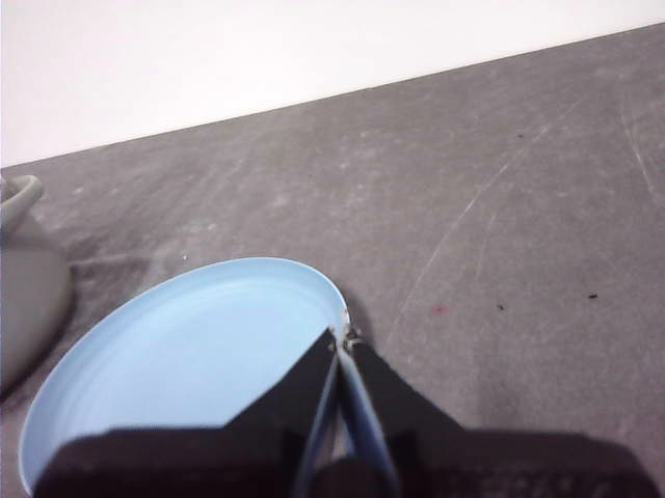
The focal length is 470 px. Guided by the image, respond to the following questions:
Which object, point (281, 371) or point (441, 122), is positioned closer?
point (281, 371)

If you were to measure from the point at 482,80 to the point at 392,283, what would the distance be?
41.1 cm

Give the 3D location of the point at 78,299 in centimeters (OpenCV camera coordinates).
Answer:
(-23.4, 4.6, 42.1)

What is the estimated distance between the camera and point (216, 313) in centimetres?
34.5

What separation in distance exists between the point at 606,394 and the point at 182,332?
0.868 ft

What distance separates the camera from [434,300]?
1.008ft

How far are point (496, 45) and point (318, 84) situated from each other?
0.875 ft

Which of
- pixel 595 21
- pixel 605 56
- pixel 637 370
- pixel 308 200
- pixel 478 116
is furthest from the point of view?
pixel 595 21

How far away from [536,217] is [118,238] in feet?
1.357

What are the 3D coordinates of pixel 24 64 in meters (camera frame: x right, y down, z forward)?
(-0.526, -0.305, 0.778)

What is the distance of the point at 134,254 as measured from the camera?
0.466 meters

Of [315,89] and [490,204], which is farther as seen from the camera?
[315,89]

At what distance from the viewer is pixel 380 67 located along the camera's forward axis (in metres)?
0.709

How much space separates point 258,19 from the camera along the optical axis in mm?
692

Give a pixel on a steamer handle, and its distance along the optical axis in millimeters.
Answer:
(21, 196), 309 millimeters

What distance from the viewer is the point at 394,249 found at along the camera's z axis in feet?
1.195

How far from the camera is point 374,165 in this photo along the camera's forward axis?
49.6 centimetres

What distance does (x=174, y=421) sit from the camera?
272 millimetres
